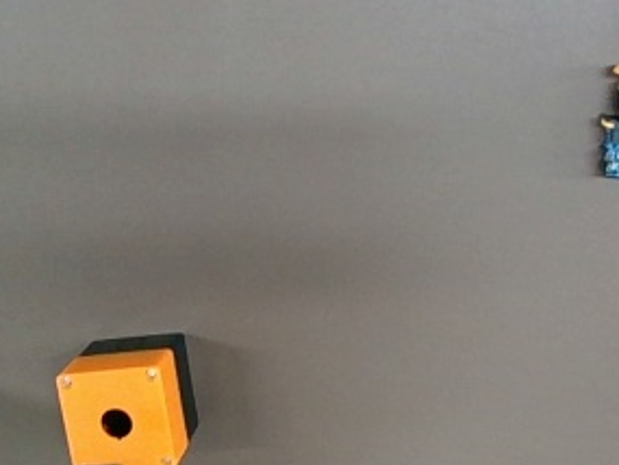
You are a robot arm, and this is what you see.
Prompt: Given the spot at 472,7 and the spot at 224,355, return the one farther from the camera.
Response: spot at 224,355

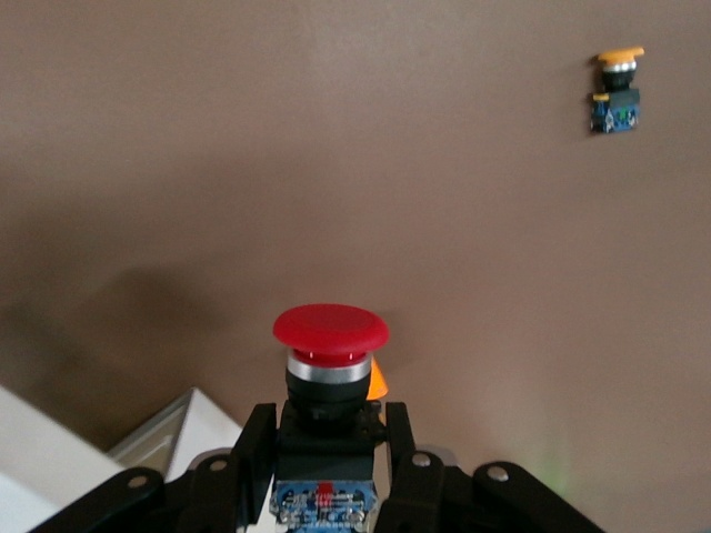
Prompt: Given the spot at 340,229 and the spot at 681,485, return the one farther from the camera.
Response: spot at 681,485

